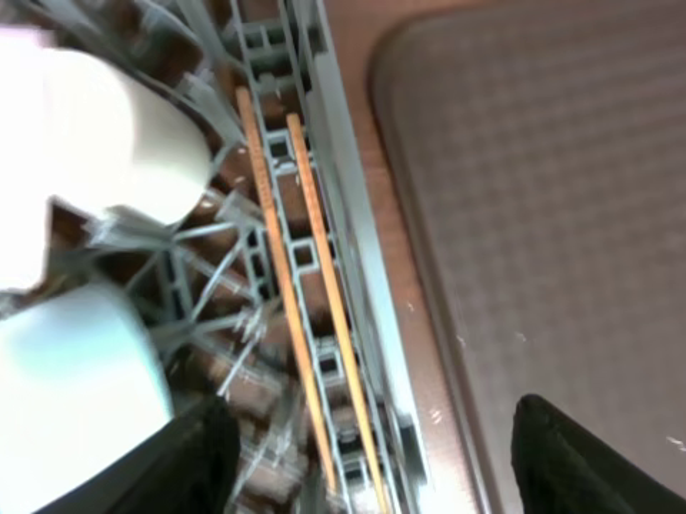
<question>How far does point column 498, row 54 lie from the point of view of this shot?
A. 11.7 inches
B. 19.9 inches</question>
<answer>A</answer>
<question>Distance of point column 210, row 421 from the lens?
A. 1.9 inches
B. 3.6 inches</question>
<answer>B</answer>
<question>Please identify which of point column 348, row 129 and point column 213, row 239 is nearest the camera.
A. point column 213, row 239
B. point column 348, row 129</question>
<answer>B</answer>
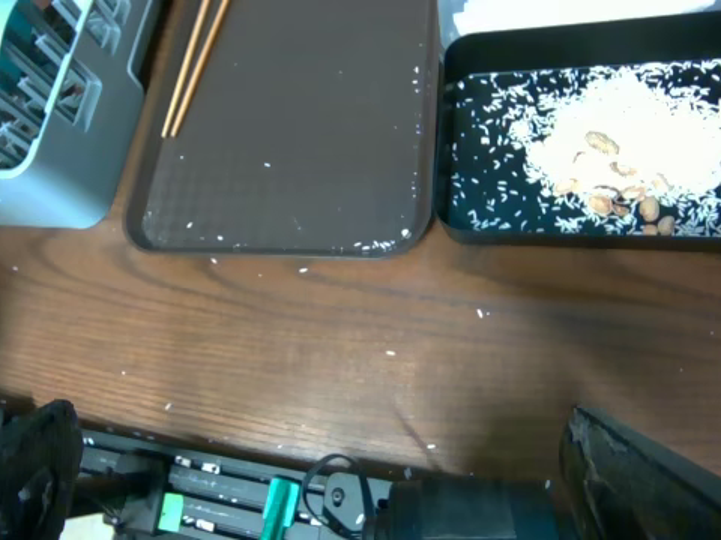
<question>How far does point column 700, row 420 lie from the point of view of this shot?
A. 13.0 inches
B. 7.8 inches
C. 21.5 inches
D. 4.7 inches</question>
<answer>A</answer>
<question>Distance of point column 603, row 243 from the lens?
A. 14.6 inches
B. 7.2 inches
C. 20.9 inches
D. 10.3 inches</question>
<answer>A</answer>
<question>Please identify which of point column 658, row 147 and point column 407, row 95 is nearest the camera.
A. point column 407, row 95
B. point column 658, row 147</question>
<answer>B</answer>
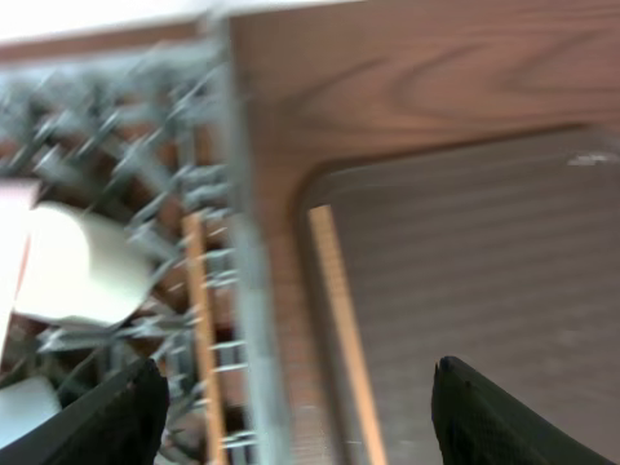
<question>How far does point column 603, row 65 lie from the point of view of this shot?
A. 32.4 inches
B. 148.5 inches
C. 69.3 inches
D. 15.1 inches</question>
<answer>D</answer>
<question>Distance of point column 549, row 173 from the lens?
A. 7.2 inches
B. 13.9 inches
C. 26.8 inches
D. 52.0 inches</question>
<answer>B</answer>
<question>Please identify which of point column 233, row 231 and point column 401, row 103 is nearest the camera.
A. point column 233, row 231
B. point column 401, row 103</question>
<answer>A</answer>
